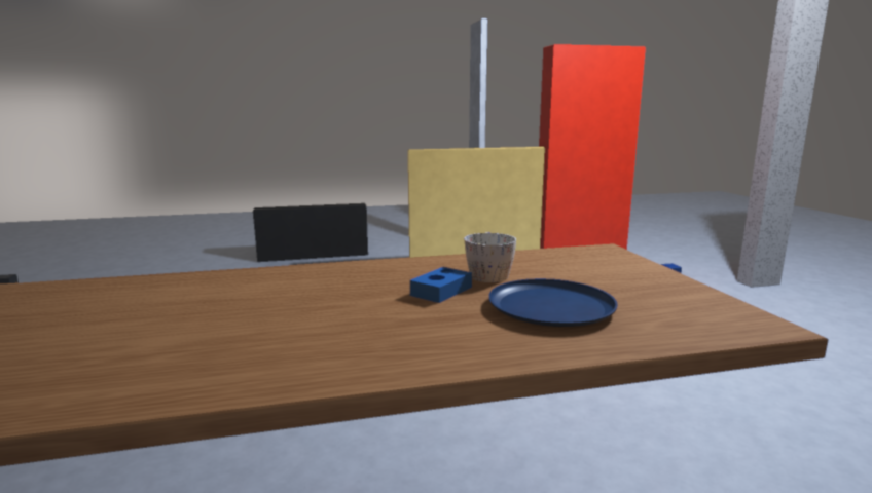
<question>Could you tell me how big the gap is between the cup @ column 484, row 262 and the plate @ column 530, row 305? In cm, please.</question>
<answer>~4.0 cm</answer>
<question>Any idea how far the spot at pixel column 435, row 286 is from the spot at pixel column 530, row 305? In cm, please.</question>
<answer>~14.5 cm</answer>
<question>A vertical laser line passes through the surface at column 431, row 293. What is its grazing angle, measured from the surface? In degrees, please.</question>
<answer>~0°</answer>
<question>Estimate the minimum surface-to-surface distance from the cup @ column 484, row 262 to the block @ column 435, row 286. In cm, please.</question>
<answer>~2.7 cm</answer>
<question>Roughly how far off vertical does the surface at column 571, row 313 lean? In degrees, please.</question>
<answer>~90°</answer>
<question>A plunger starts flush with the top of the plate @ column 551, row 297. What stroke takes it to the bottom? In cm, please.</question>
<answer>~1.2 cm</answer>
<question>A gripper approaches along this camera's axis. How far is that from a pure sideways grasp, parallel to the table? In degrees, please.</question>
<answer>~15°</answer>
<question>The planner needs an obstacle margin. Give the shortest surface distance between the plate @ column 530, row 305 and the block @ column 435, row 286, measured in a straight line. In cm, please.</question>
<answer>~5.4 cm</answer>
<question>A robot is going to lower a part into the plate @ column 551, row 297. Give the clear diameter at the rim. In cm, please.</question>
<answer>~18.0 cm</answer>
